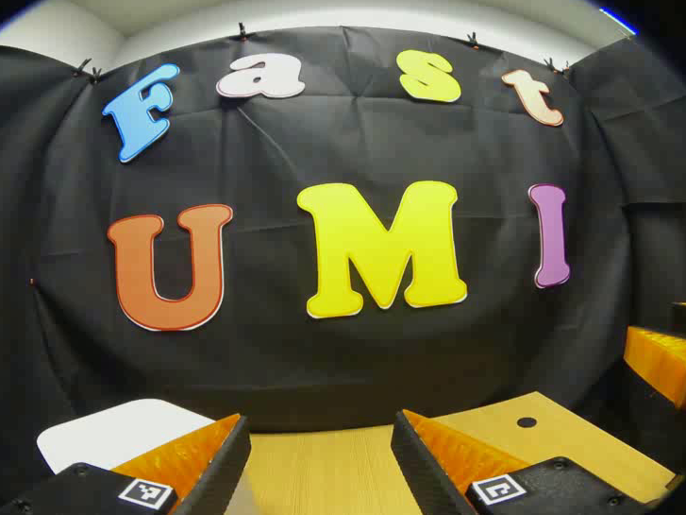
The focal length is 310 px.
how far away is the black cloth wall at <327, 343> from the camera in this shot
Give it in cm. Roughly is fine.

60 cm.

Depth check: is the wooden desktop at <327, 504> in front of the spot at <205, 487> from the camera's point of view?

No.

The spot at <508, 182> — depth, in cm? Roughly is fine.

69 cm.

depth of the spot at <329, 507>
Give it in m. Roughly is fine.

0.35 m.

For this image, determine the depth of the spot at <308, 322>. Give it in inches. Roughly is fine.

24 in.

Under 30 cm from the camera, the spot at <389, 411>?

No.

